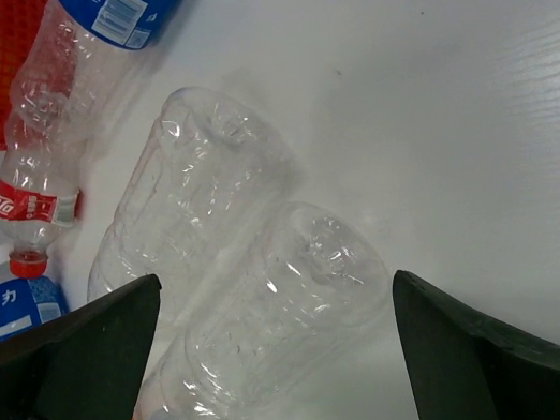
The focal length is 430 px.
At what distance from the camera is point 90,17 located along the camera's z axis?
0.879 feet

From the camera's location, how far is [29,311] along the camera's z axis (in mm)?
378

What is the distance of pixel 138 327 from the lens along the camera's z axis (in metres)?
0.13

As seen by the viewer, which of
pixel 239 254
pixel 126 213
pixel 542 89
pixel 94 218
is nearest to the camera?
pixel 542 89

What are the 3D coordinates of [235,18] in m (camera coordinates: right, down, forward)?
(-0.027, -0.117, 0.264)

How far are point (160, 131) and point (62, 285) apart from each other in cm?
27.5

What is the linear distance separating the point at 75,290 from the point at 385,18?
0.35m

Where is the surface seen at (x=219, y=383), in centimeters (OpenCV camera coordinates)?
(-3.9, 11.1, 26.8)

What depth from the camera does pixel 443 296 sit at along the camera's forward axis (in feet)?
0.38

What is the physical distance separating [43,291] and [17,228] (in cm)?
6.7

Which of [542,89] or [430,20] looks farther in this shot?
[430,20]

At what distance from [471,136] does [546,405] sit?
139mm

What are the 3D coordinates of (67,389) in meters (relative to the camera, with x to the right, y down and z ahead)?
(-0.045, 0.038, 0.087)

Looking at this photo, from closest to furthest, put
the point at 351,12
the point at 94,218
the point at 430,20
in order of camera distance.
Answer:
the point at 430,20
the point at 351,12
the point at 94,218

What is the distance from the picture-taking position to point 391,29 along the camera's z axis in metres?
0.20

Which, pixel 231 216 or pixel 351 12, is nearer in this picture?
pixel 351 12

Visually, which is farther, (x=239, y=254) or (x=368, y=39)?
(x=239, y=254)

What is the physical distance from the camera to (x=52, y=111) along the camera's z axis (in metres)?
0.33

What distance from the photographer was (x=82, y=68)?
12.78 inches

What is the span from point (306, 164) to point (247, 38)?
0.09m

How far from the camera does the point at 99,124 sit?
363 mm

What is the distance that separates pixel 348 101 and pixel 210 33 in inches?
4.62

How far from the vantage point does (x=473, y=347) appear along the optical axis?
0.08 metres
